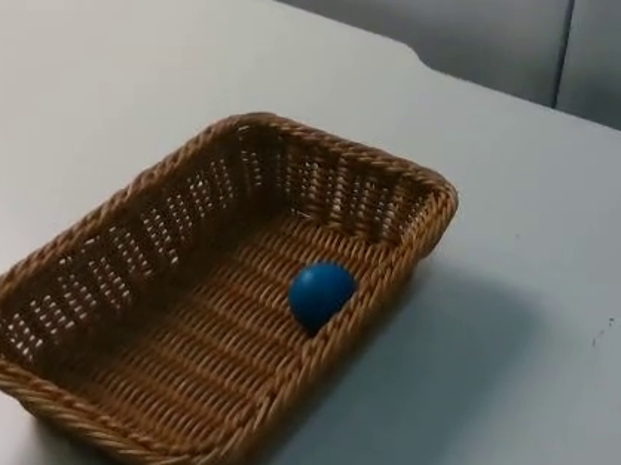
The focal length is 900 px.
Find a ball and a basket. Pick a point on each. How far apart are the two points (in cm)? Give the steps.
Ball: pixel (323, 294), depth ≈ 54.5 cm
Basket: pixel (207, 294), depth ≈ 60.0 cm
Offset in the image plane ≈ 7.8 cm
Depth offset = 60.0 − 54.5 = 5.5 cm
Distance = √(offset in the image plane² + depth offset²) = √(7.8² + 5.5²) = 9.5 cm
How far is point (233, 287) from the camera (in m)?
0.604
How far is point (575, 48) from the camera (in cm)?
81.4
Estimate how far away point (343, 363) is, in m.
0.569
